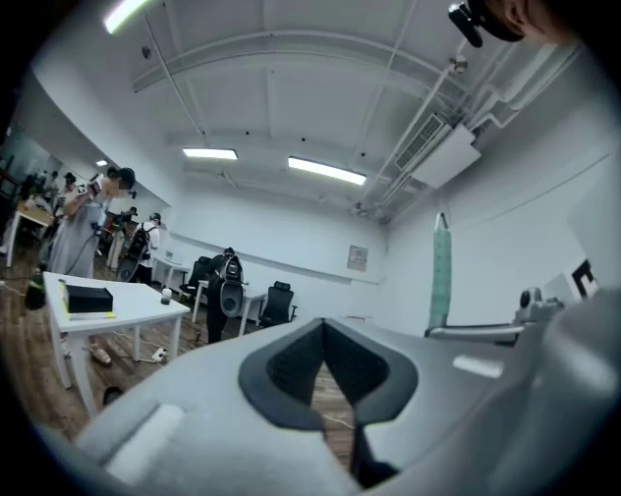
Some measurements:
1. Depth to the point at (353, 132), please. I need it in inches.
Estimated at 73.4 in.
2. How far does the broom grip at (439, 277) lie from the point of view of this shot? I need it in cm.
12.3 cm or so.
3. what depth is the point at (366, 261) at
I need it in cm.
Maybe 328.0 cm.
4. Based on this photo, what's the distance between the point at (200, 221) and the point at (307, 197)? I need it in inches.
Around 106.1 in, point to point.
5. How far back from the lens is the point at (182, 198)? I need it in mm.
The depth is 3289 mm.
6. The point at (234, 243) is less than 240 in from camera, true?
yes
